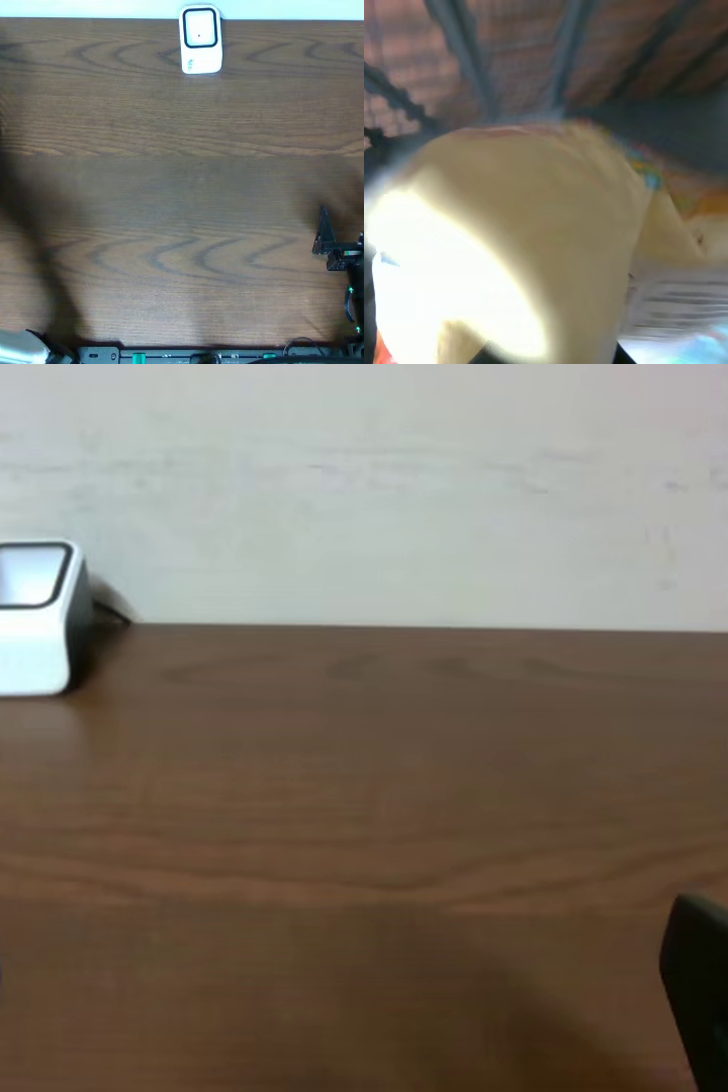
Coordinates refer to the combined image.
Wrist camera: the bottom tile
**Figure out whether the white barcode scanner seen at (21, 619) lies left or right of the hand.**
Left.

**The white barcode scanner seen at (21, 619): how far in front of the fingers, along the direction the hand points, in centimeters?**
38.4 cm.

